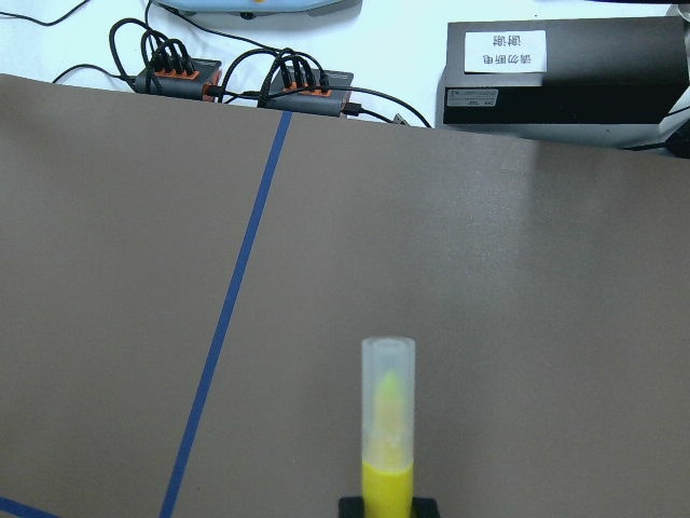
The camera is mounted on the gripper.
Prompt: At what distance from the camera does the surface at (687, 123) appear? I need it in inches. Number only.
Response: 19.0

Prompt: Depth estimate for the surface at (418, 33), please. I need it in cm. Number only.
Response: 60.7

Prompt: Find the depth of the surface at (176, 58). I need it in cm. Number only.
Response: 59.1

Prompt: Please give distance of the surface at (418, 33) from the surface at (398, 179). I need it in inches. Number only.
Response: 10.3

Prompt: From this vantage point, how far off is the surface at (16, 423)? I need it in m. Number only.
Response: 0.439

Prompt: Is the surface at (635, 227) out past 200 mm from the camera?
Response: yep

